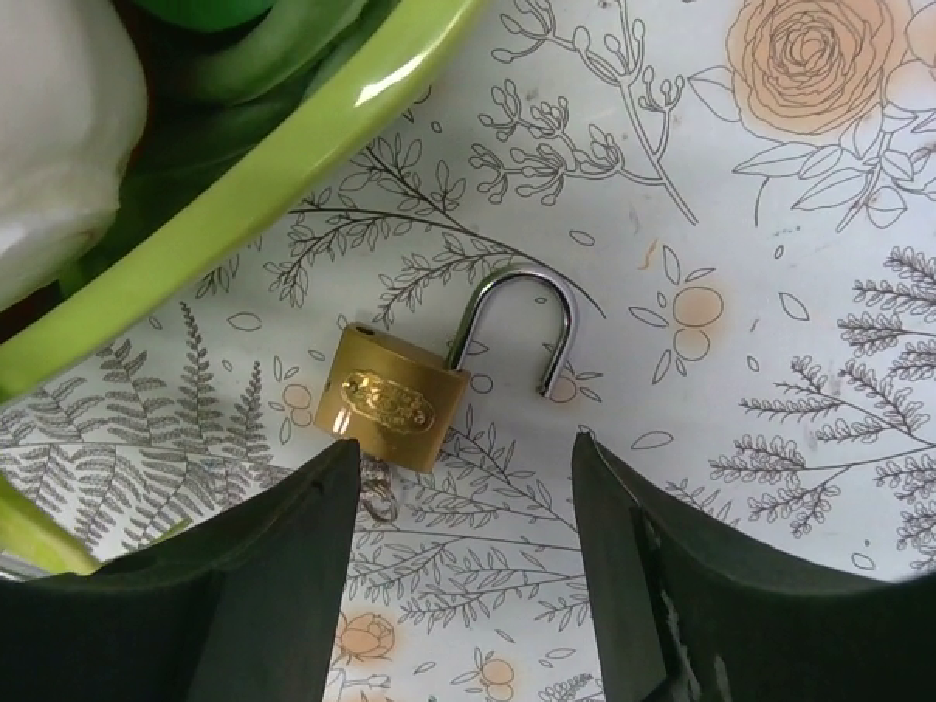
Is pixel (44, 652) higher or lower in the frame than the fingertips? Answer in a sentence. In the frame, pixel (44, 652) appears lower than the fingertips.
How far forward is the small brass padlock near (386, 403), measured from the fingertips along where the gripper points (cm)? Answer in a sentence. The small brass padlock near (386, 403) lies ahead of the gripper tips, along the gripper axis, by 1.9 cm.
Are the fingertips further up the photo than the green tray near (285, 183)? No.
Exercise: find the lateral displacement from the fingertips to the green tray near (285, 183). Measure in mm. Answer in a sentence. The arm's lateral step to align the jaws with the green tray near (285, 183) is 25 mm left.
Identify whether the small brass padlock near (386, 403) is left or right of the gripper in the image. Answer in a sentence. To center on the small brass padlock near (386, 403), the arm must translate left.
